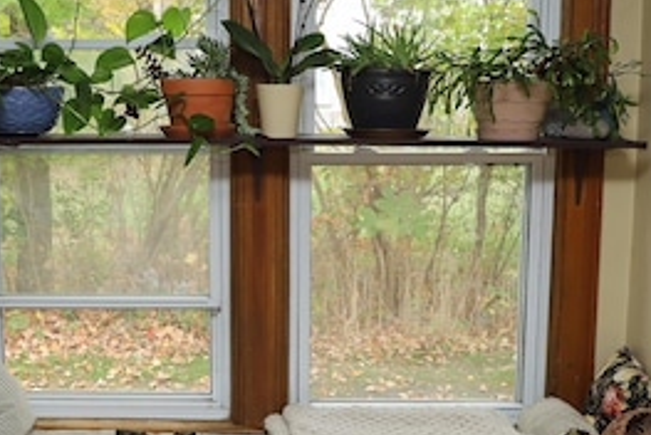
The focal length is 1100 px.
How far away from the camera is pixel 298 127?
11.4 ft

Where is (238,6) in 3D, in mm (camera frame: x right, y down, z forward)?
(-274, -661, 3447)

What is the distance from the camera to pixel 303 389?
12.0 feet

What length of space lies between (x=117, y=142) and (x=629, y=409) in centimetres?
172

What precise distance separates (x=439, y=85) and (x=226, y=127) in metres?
0.67

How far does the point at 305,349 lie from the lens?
3.63 m

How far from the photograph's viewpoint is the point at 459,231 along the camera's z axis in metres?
3.65

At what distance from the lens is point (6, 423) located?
126 inches

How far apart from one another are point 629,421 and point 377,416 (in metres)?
0.79

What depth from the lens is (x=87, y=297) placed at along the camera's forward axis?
357 centimetres

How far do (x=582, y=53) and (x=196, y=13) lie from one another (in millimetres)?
1183

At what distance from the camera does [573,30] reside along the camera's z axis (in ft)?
11.6

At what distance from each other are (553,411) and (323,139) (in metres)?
1.11

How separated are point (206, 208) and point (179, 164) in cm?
17

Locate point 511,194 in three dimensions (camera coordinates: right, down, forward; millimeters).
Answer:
(596, -76, 3643)

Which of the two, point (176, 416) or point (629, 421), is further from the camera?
point (176, 416)

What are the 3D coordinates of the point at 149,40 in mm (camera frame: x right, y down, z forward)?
(-564, -566, 3503)

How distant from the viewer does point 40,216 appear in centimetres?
355

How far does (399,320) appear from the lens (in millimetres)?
3676

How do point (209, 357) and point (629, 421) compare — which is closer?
point (629, 421)
